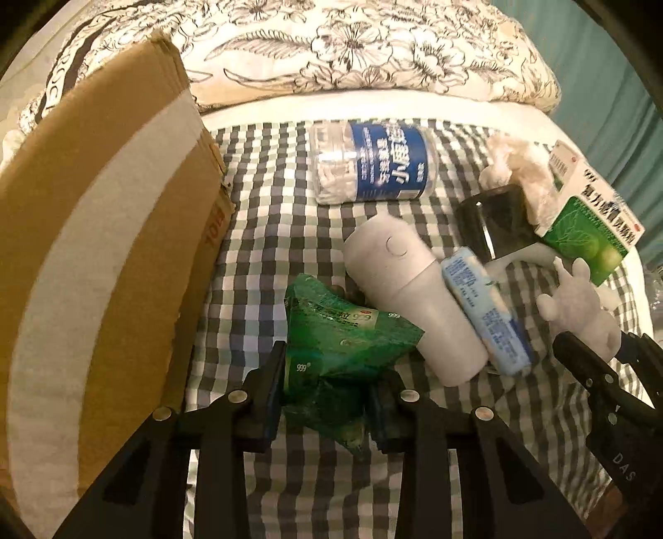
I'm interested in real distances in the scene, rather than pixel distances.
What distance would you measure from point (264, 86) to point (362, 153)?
223mm

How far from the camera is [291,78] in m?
0.24

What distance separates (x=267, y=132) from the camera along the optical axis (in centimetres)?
23.9

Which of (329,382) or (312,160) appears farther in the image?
(312,160)

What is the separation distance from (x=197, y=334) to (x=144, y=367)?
0.232 feet

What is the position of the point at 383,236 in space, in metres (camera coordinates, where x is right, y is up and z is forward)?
(0.031, 0.024, 0.123)

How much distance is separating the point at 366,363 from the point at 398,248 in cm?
6.0

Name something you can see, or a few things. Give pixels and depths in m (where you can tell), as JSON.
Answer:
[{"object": "white cylinder", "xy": [410, 299], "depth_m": 0.121}, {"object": "blue label", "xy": [373, 166], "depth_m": 0.152}, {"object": "cardboard box", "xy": [95, 232]}]

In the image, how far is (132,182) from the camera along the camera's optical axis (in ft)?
0.24

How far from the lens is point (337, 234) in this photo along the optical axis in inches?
7.16

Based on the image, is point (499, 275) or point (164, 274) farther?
point (499, 275)

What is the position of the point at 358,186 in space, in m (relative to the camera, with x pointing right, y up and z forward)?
(0.025, 0.066, 0.163)

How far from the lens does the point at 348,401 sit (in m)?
0.09

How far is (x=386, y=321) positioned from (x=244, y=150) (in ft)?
0.73

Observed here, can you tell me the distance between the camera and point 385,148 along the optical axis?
0.15 meters

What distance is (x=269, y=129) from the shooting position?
24.0 centimetres

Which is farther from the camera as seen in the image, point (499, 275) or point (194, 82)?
point (194, 82)

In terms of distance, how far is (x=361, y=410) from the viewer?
0.10 meters
